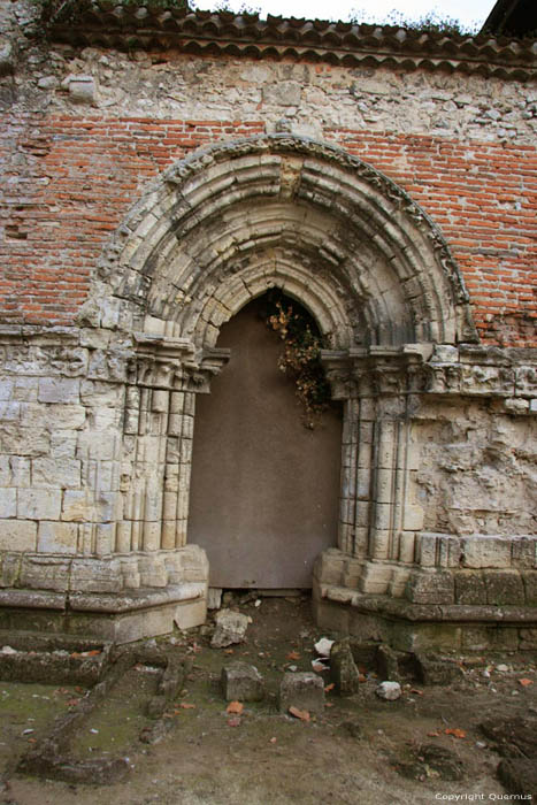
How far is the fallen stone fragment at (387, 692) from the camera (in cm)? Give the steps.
Opposite edges: (375, 691), (402, 691)
Actual size ≈ 20.7 cm
Size in the image = 402 - 375 = 27 px
Focal length ≈ 600 px
Depth = focal length * actual size / size in the image = 600 * 20.7 / 27 = 460.0 cm
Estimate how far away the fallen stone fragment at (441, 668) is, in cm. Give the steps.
Opposite edges: (416, 669), (462, 671)
Actual size ≈ 38.1 cm
Size in the image = sqrt((462 - 416)^2 + (671 - 669)^2) = 46 px
Depth = focal length * actual size / size in the image = 600 * 38.1 / 46 = 497.0 cm
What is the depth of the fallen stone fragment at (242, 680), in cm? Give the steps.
Opposite edges: (221, 683), (264, 683)
Actual size ≈ 33.1 cm
Size in the image = 264 - 221 = 43 px
Depth = focal length * actual size / size in the image = 600 * 33.1 / 43 = 461.9 cm
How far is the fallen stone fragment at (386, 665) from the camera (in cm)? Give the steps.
Opposite edges: (384, 644), (389, 680)
Actual size ≈ 30.8 cm
Size in the image = sqrt((389 - 384)^2 + (680 - 644)^2) = 36 px
Depth = focal length * actual size / size in the image = 600 * 30.8 / 36 = 513.3 cm
